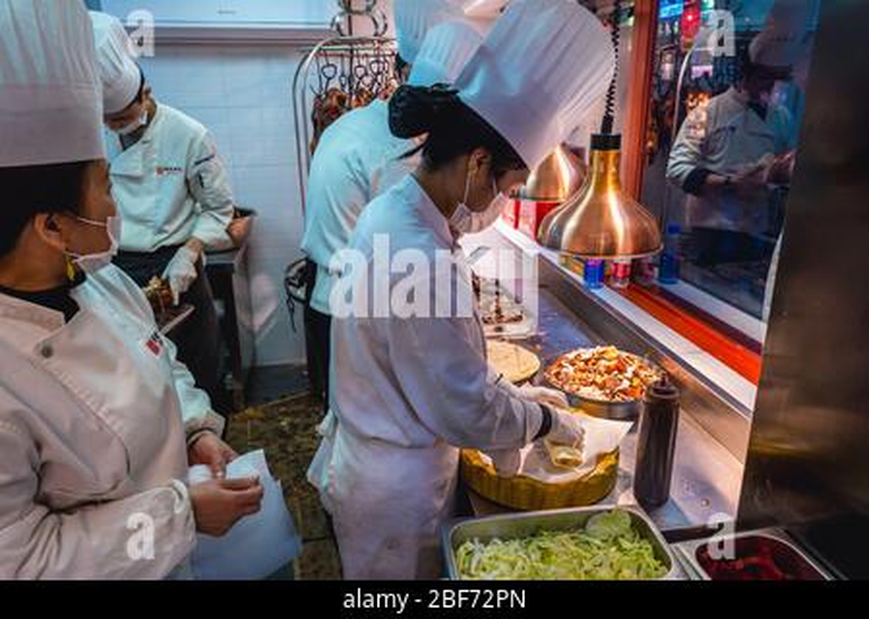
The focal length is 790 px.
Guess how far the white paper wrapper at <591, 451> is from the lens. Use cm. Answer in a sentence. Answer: It's 125.9 cm away.
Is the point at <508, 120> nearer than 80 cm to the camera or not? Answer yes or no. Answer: No
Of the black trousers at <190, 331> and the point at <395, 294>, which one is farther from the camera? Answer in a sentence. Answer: The black trousers at <190, 331> is farther.
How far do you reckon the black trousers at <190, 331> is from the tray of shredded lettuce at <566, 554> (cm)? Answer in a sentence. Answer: I'd say 154.9 cm.
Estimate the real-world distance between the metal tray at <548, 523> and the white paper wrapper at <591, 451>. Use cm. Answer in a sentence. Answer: It comes to 15.0 cm.
